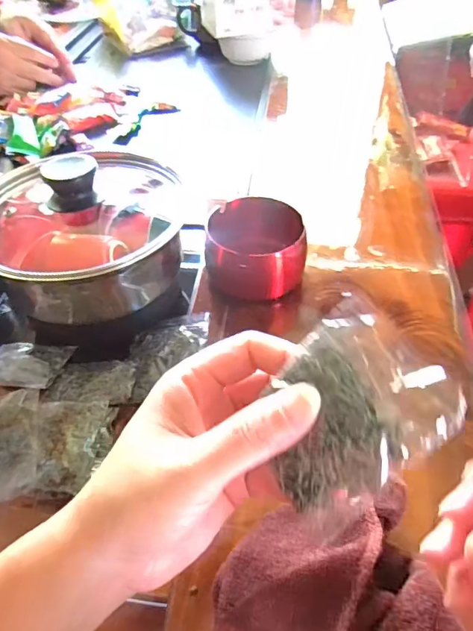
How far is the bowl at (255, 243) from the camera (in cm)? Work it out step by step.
Endpoints: (255, 196), (255, 301)
True size ~ 8.9 cm
Apparent size = 301 - 196 = 105 px
Focal length ~ 470 px
Depth = focal length * true size / apparent size = 470 * 8.9 / 105 = 39.8 cm
